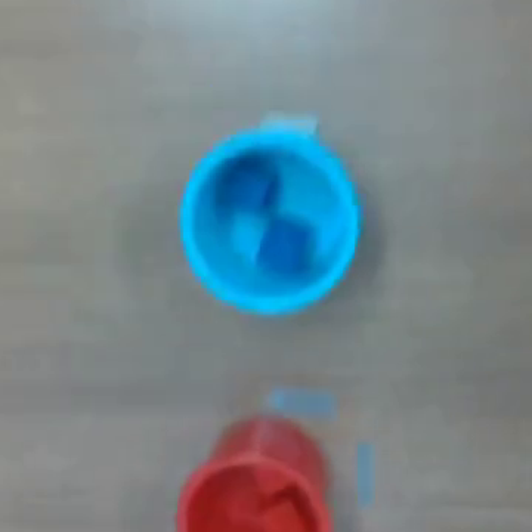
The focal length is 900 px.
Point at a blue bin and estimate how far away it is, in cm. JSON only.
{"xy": [271, 215], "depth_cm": 56.5}
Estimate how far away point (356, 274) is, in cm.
57.3
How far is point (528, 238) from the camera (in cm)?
54.8
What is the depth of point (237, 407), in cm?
61.3
